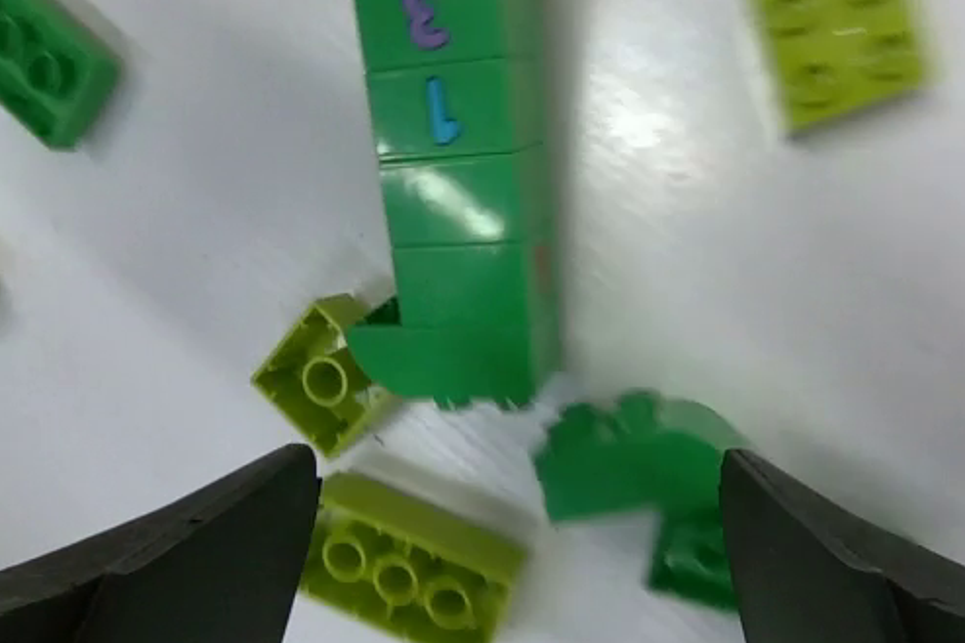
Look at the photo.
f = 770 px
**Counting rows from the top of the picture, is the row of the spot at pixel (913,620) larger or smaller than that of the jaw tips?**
larger

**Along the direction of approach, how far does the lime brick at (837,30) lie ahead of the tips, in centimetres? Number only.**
7.7

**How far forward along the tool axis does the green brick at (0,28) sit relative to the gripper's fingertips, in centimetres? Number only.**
13.5

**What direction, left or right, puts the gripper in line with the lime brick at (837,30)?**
right

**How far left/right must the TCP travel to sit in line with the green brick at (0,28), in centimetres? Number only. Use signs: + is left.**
15.4

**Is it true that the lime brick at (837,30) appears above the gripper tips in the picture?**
yes

